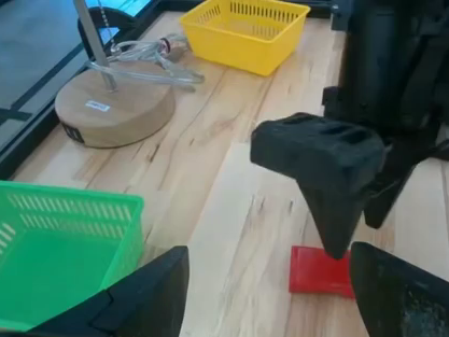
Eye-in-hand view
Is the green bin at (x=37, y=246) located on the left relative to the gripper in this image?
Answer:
yes
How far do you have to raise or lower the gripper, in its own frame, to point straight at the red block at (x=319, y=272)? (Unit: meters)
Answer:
0.092 m down
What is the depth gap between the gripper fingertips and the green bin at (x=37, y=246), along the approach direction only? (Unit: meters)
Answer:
0.187 m
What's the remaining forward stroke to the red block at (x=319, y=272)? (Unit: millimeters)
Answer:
137 mm
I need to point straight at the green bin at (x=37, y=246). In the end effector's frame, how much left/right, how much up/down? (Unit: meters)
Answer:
0.199 m to the left, 0.096 m down
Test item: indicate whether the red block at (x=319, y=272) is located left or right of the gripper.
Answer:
right
